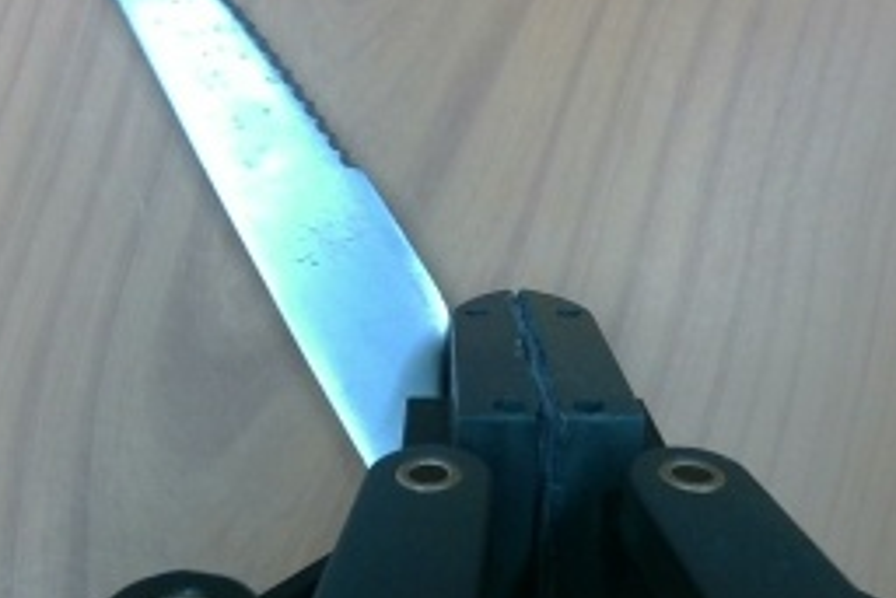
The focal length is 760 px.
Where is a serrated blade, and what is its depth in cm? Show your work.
Location: (355, 295)
Endpoints: (232, 219), (342, 158)
Size in pixels = √((342 − 232)² + (219 − 158)²) = 126 px
Physical size ≈ 1.8 cm
Distance from the camera = focal length × physical size / size in pixels = 760 × 1.8 / 126 = 10.9 cm
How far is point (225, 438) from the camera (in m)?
0.109
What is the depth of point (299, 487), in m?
0.109
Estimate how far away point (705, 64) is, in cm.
11.6
